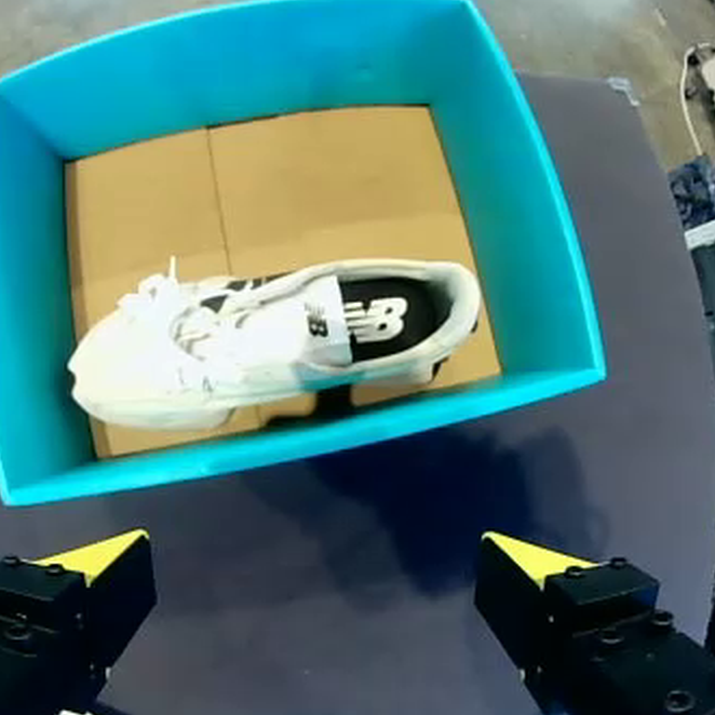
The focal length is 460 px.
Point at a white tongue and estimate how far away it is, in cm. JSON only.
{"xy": [290, 329], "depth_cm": 26.2}
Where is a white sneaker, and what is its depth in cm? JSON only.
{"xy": [189, 353], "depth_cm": 27.3}
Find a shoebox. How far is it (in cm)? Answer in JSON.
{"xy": [217, 72], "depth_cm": 29.3}
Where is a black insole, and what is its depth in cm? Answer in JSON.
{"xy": [389, 309], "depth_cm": 31.9}
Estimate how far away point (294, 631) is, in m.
0.36
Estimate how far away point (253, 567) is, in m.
0.36
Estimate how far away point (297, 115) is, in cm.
36.9
